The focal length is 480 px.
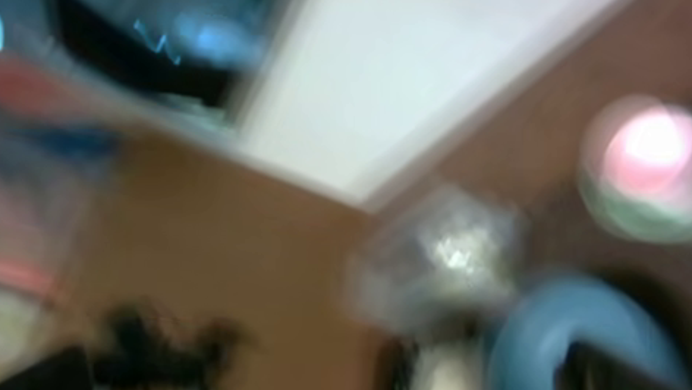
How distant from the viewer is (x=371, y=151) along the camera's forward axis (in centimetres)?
107.5

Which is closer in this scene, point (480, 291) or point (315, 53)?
point (480, 291)

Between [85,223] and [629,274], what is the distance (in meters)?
0.956

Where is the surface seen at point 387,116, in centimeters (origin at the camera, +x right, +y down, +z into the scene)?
(8.2, -15.6, 96.3)

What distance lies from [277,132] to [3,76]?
2.028 ft

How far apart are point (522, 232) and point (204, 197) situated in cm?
73.6

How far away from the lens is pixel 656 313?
43.7cm

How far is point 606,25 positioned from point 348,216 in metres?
0.750

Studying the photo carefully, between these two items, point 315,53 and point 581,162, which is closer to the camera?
point 581,162

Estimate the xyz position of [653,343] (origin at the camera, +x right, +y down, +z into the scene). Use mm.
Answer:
(269, 131, 429)

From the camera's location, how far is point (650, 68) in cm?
54.5

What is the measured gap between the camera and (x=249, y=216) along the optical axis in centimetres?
113.7

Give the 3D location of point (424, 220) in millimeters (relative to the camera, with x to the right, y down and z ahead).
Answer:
(132, 44, 822)

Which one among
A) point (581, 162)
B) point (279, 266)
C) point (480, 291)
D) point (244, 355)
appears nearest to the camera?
point (581, 162)

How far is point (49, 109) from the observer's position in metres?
1.022

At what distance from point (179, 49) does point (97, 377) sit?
2.175 feet

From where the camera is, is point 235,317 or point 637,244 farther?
point 235,317

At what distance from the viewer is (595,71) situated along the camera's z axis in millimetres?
617

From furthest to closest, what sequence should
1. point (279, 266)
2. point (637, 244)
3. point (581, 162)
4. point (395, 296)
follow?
point (279, 266)
point (395, 296)
point (581, 162)
point (637, 244)

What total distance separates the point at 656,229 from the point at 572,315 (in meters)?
0.118

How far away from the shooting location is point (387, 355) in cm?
82.2

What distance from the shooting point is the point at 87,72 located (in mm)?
1052

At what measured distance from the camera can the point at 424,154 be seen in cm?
96.6
